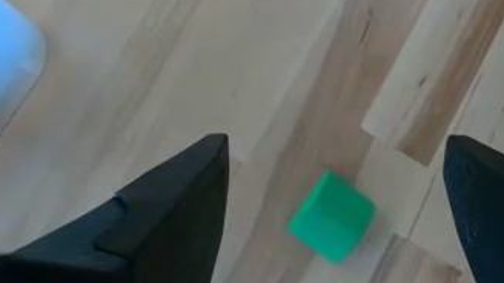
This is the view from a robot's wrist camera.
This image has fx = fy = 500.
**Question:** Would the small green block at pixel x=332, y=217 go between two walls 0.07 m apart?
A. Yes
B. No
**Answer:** A.

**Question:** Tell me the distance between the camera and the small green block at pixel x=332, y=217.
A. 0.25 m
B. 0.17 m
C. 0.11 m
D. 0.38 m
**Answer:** A.

